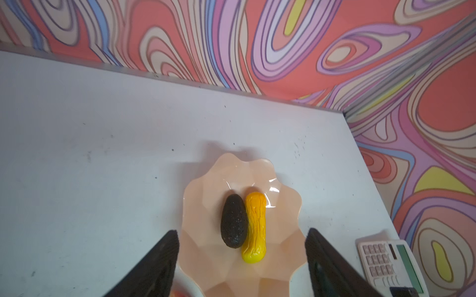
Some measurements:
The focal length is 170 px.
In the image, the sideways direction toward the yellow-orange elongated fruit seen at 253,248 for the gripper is right.
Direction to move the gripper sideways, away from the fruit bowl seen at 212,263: right.
